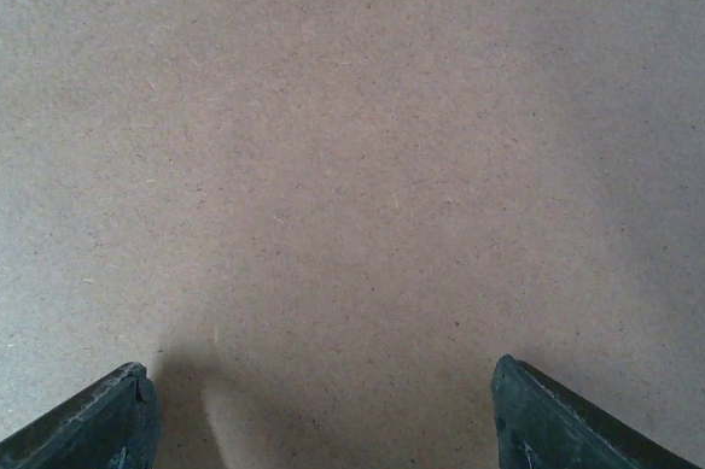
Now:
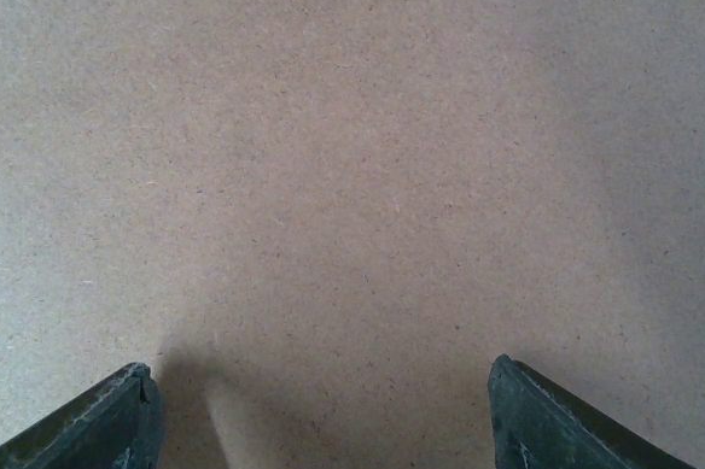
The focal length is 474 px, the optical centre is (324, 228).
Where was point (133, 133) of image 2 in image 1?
[133, 131]
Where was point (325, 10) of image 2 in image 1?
[323, 8]
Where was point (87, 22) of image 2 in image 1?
[87, 21]
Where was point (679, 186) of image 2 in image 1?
[677, 182]
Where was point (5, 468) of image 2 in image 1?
on the gripper
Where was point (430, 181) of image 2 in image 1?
[429, 178]
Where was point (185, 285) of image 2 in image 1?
[185, 282]
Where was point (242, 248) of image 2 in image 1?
[241, 246]
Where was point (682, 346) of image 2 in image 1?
[682, 342]
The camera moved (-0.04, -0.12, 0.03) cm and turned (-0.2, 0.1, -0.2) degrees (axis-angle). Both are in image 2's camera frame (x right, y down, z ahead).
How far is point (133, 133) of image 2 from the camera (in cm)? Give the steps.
Same point in image 1: (133, 131)
Lens distortion: small
With the camera's turn undone = (133, 131) rotated by (0.2, -0.1, 0.2) degrees = (132, 129)
Disparity in y = 129 - 133 = -4 px, too small to triangulate
Estimated depth: about 12.7 cm
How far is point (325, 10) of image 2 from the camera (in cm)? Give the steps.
Same point in image 1: (323, 8)
Lens distortion: small
With the camera's turn undone = (323, 8) rotated by (0.2, -0.1, 0.2) degrees = (323, 6)
Disparity in y = 6 - 10 = -4 px, too small to triangulate
Estimated depth: about 13.3 cm
